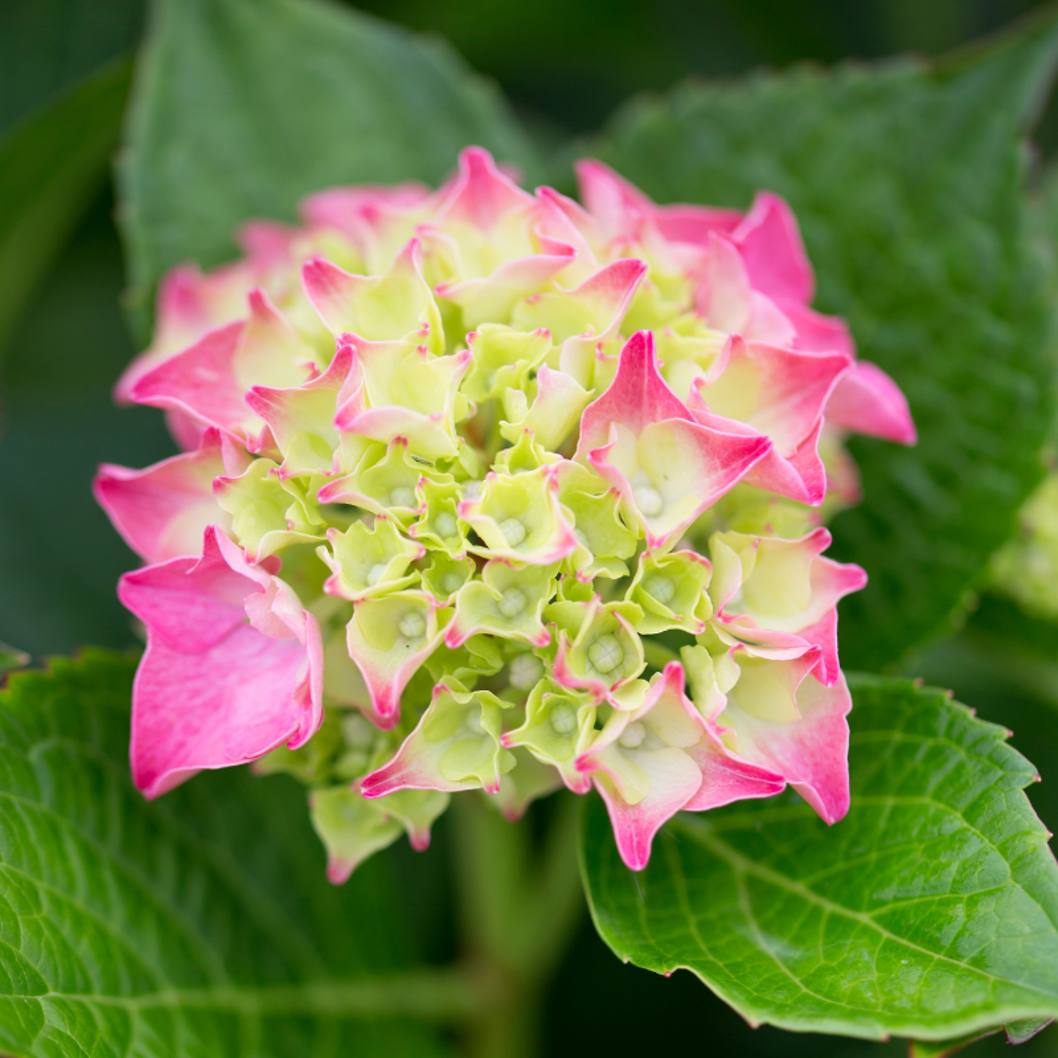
Q: Estimate the pink petal located at (x=217, y=667)'s real width, not how big it looks in the image. Use mm. Roughly is fine. Digits only.
A: 19
Q: I'm curious how wide the pink and green flower cluster is. Use mm. Roughly is fine. Digits only.
A: 84
Q: The pale green floret located at (x=390, y=482): how long? Use mm. Roughly is fine. Digits only.
A: 13
Q: Determine the distance from the pink and green flower cluster located at (x=499, y=505) to the sepal located at (x=448, y=747). Use mm. Roughly is fine. Digits only.
A: 26
Q: Quick check: width of the sepal located at (x=448, y=747)? Use mm. Roughly is fine. Digits only.
A: 11
Q: Measure how far the pale green floret located at (x=390, y=482) and the pink petal located at (x=217, y=667) are from each other. Use mm. Roughly is fine. Digits only.
A: 28
Q: How far away from the viewer does the pale green floret located at (x=390, y=482) sit? Use mm. Roughly is fine. Digits only.
A: 177
